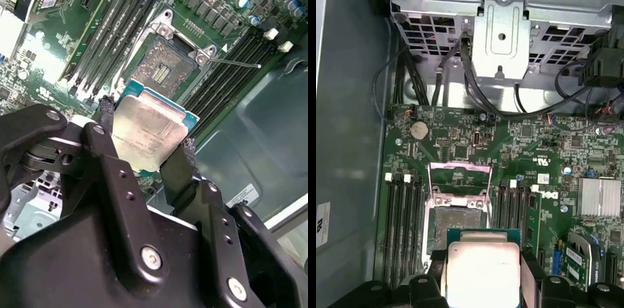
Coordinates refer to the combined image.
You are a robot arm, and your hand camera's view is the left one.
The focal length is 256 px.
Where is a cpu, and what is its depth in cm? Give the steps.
Pixel: (142, 137)
Endpoints: (114, 112), (174, 148)
Size in the image = sqrt((174 - 114)^2 + (148 - 112)^2) = 70 px
Real size: about 4.1 cm
Depth = focal length * real size / size in the image = 256 * 4.1 / 70 = 15.0 cm
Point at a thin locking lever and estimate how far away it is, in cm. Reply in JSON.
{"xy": [236, 63], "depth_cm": 25.3}
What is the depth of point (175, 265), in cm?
7.3
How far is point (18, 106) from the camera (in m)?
0.290
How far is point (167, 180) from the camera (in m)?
0.147
